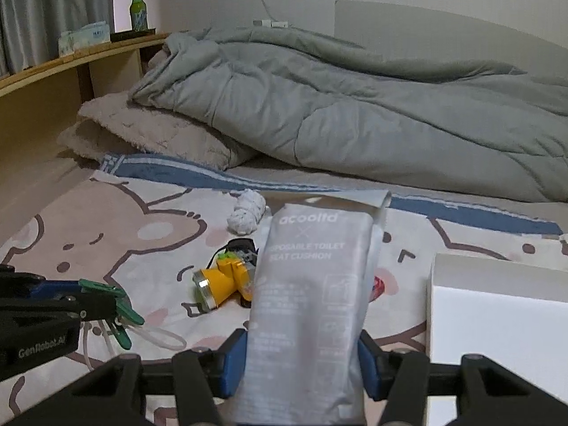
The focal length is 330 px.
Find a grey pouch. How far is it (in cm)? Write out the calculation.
Location: (317, 261)
Endpoints: (252, 300), (365, 313)
Span in the image = sqrt((365 - 252)^2 + (313 - 300)^2) = 114 px
Physical span ≈ 4.8 cm
Distance = focal length * physical span / span in the image = 330 * 4.8 / 114 = 13.9 cm
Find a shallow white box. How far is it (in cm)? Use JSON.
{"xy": [557, 327], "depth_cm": 32.6}
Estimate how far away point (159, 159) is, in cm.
62.5
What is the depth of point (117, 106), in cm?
62.9
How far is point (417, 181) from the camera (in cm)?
63.7
